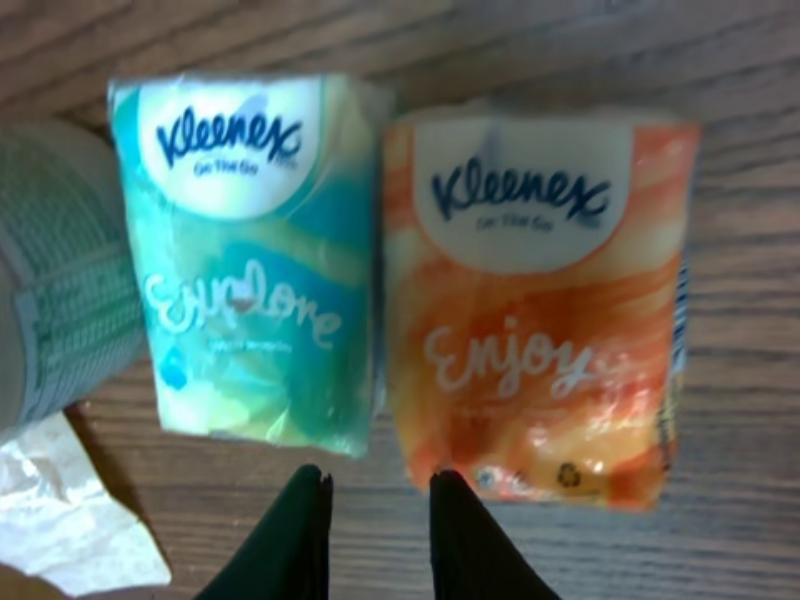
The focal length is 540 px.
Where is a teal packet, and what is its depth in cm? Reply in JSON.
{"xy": [249, 150], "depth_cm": 9.7}
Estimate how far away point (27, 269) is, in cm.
9.1
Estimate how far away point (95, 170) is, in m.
0.115
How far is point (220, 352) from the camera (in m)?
0.110
